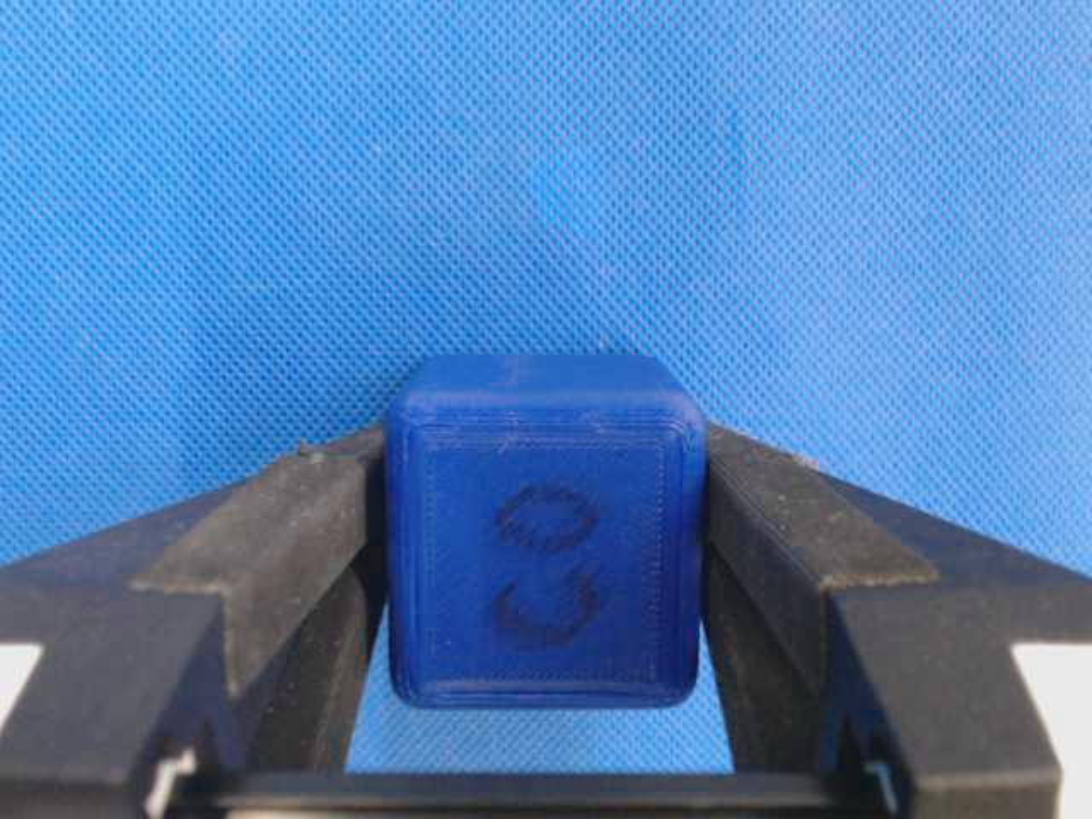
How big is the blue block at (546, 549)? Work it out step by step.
Physical size ≈ 4.8 cm
Opposite edges: (546, 357), (546, 705)
Apparent size = 705 - 357 = 348 px
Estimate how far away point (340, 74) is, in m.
0.159
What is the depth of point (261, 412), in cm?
16.8
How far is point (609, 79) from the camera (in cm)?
16.1
